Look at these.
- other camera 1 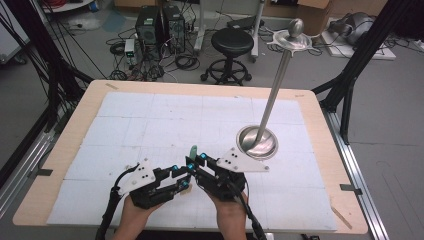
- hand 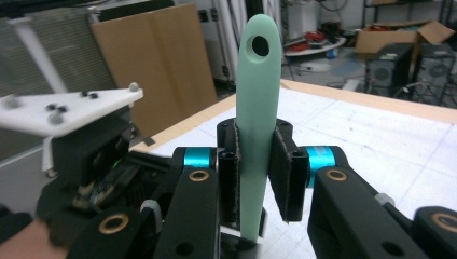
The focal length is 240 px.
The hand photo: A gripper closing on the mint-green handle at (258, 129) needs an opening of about 1.6 cm.
